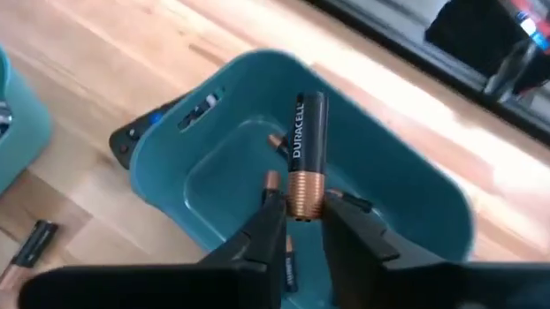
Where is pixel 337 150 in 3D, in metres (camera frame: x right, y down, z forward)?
(0.055, -0.003, 0.251)

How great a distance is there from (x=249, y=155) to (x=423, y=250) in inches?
8.16

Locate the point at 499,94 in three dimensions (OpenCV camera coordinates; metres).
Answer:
(0.246, -0.065, 0.308)

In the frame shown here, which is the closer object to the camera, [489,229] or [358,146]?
[358,146]

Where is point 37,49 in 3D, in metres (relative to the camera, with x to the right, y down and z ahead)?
(-0.228, -0.101, 0.278)

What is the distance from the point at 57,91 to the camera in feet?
0.869

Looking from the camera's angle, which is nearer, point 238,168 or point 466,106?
point 238,168

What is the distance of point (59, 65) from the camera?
0.903 ft

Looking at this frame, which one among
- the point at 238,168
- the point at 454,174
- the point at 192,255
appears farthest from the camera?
the point at 454,174

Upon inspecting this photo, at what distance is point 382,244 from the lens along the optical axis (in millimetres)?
65

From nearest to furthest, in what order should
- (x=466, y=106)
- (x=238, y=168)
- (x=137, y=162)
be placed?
(x=137, y=162), (x=238, y=168), (x=466, y=106)

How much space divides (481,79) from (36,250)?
0.460 meters

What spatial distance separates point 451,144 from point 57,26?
0.428 metres

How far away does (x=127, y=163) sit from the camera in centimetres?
23.5

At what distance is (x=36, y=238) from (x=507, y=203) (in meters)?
0.425

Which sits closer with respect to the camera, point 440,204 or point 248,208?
point 440,204

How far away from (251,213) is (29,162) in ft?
0.613

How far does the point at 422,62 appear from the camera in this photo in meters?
0.332

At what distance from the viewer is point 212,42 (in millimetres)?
311

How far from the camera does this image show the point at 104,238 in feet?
0.738

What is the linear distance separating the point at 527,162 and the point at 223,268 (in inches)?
15.82

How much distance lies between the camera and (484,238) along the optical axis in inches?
10.76

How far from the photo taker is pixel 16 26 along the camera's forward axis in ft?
0.931
